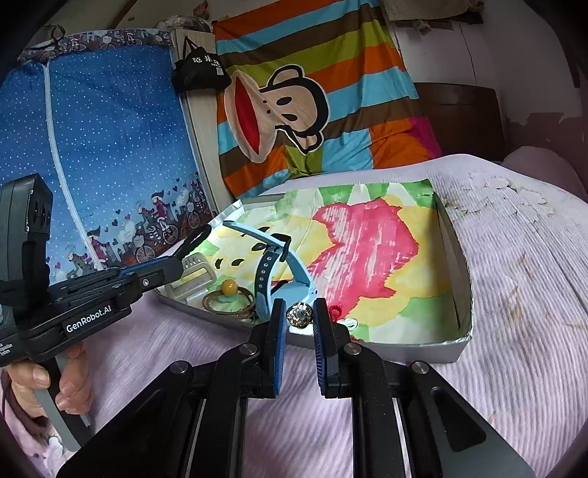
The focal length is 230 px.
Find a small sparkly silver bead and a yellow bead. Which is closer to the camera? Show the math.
Small sparkly silver bead: at (298, 314), depth: about 10.8 cm
Yellow bead: at (229, 286), depth: about 22.6 cm
Depths: 10.8 < 22.6
Closer: small sparkly silver bead
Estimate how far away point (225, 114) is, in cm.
123.8
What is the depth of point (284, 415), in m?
0.12
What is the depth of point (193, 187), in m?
1.11
